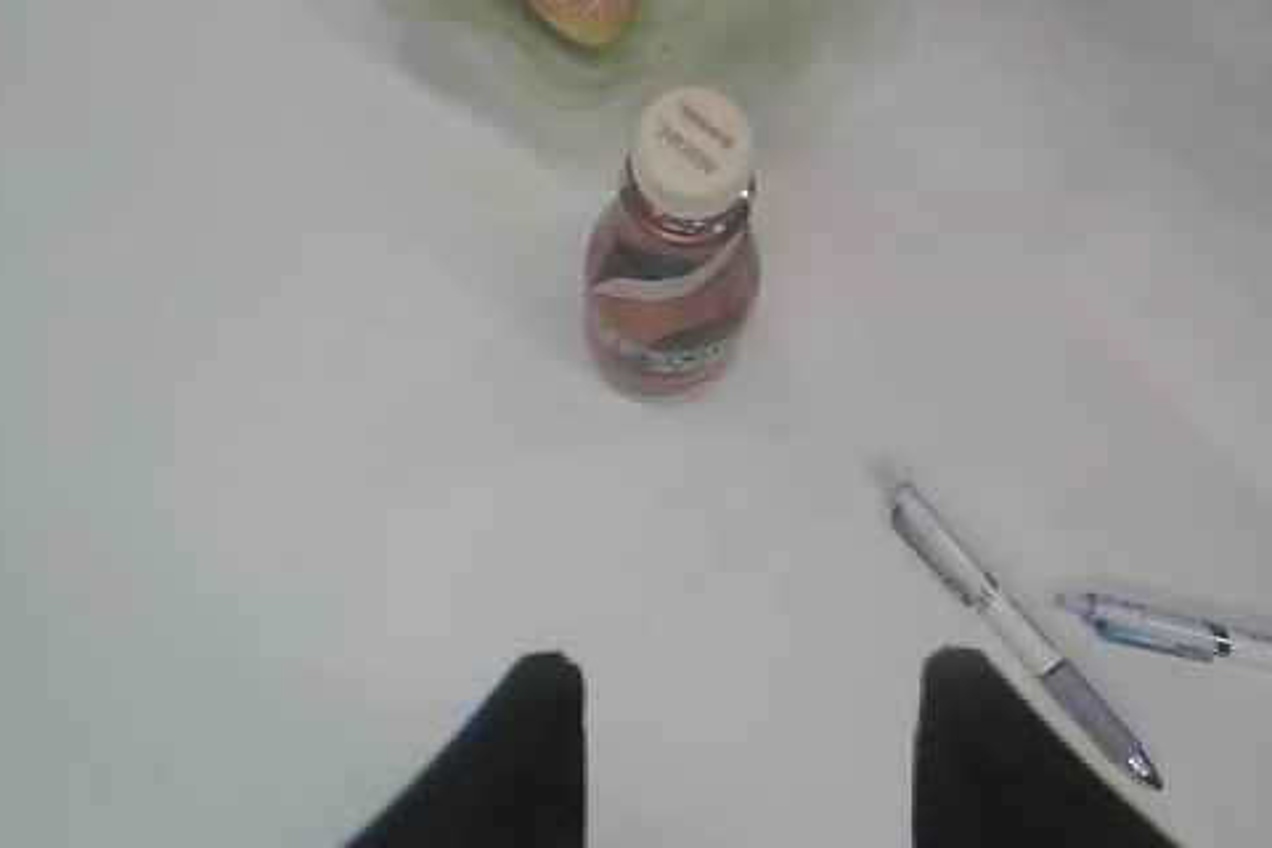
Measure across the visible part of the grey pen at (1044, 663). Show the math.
True size ~ 14.7 cm
Edge pixels: (877, 477), (1157, 788)
Size in the image = sqrt((1157 - 877)**2 + (788 - 477)**2) = 418 px
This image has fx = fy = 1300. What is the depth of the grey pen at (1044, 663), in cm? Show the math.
Depth = focal length * true size / size in the image = 1300 * 14.7 / 418 = 45.7 cm
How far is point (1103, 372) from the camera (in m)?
0.505
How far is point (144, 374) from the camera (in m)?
0.467
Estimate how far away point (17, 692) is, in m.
0.436
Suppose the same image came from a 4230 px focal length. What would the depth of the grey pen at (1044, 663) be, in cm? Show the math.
Depth = focal length * true size / size in the image = 4230 * 14.7 / 418 = 148.8 cm
